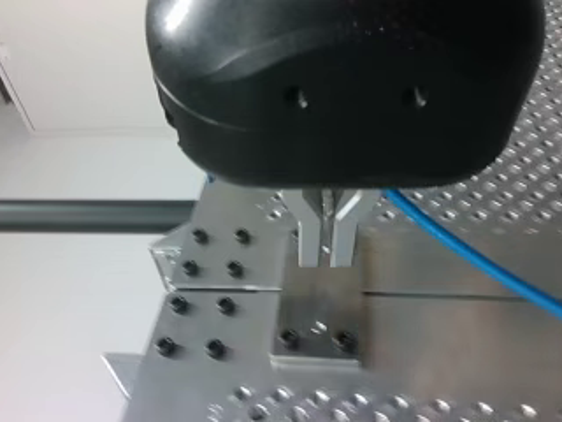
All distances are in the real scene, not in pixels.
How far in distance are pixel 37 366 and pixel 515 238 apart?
42.40 inches

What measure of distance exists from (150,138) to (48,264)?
544 millimetres

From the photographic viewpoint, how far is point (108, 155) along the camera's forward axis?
1668 mm

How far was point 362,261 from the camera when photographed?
1.118ft

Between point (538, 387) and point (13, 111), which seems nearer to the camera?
point (538, 387)

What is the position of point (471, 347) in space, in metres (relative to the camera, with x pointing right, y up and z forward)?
(0.103, -0.073, 0.285)

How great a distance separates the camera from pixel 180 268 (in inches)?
13.93

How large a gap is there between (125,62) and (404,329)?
4.834ft

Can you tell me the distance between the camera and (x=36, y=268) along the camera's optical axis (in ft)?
4.453

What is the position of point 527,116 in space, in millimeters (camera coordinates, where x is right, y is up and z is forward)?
(201, 76, 437)

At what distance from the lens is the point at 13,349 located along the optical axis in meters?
1.175

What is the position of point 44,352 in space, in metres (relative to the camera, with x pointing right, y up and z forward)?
(-0.510, -0.306, 1.155)

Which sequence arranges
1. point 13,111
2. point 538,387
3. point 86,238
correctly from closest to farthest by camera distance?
point 538,387 → point 86,238 → point 13,111

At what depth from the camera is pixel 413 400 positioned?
267 mm

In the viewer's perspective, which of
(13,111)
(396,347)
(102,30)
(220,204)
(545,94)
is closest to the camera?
(396,347)

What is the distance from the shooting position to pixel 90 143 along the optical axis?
1.728 m

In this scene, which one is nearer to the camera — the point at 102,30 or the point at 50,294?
the point at 50,294

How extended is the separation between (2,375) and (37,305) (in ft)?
0.625

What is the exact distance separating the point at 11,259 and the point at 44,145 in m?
0.497

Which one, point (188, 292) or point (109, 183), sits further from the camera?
point (109, 183)

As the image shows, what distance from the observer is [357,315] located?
0.998 ft

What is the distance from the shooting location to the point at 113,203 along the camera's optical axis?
0.459 metres

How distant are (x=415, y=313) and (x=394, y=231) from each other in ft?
0.227
